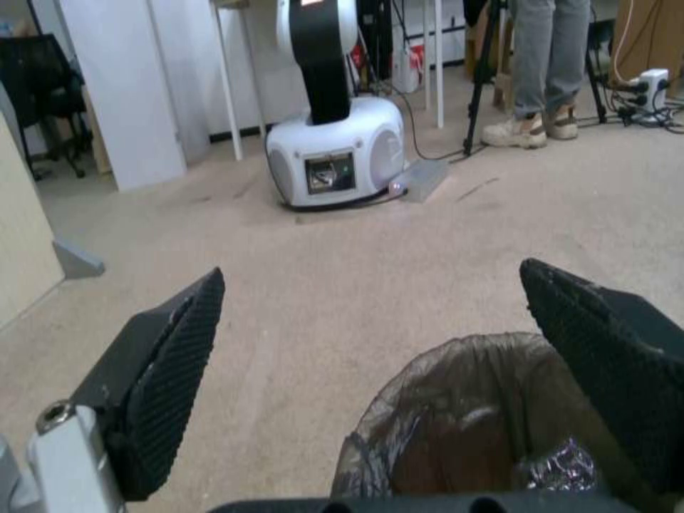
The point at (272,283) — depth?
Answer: 91.8 cm
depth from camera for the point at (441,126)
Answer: 183.0 cm
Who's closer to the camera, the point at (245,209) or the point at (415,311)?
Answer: The point at (415,311)
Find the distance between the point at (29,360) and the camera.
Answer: 81.9 cm
